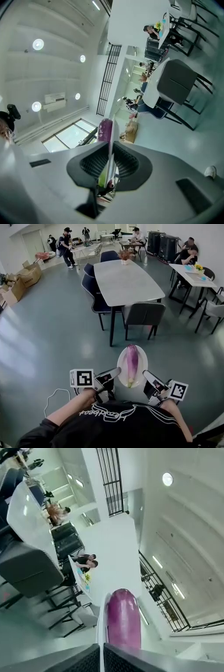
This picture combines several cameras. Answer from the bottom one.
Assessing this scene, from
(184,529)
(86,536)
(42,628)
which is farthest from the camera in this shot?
(184,529)

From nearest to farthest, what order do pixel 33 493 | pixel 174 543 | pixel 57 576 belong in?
pixel 57 576 → pixel 33 493 → pixel 174 543

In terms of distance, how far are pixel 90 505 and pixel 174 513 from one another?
445.0 centimetres

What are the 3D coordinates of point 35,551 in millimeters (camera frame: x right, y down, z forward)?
(-428, -66, 579)

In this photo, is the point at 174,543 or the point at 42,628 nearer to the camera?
the point at 42,628

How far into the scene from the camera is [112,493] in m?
5.238

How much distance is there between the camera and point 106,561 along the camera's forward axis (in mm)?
4225

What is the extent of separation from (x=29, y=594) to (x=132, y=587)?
3249 mm

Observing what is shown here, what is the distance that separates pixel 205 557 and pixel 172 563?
2.526 meters

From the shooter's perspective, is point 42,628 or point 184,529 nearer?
point 42,628

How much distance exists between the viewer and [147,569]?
613.4 centimetres

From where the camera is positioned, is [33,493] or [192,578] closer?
[33,493]

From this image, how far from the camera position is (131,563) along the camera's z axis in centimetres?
417.8

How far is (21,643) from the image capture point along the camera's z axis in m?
0.777

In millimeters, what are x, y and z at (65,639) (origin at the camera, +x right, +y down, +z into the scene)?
(-866, 1446, 1663)

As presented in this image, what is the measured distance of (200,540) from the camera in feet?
16.922

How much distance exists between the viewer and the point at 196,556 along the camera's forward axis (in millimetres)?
5583

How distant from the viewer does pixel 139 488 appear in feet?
18.501

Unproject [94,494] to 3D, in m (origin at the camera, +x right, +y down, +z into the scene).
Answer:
(-0.684, -2.861, 4.790)

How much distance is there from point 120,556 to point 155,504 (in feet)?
14.110

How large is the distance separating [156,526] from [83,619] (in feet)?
25.177

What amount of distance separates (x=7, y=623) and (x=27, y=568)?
0.800 meters

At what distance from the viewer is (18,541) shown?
57.8cm
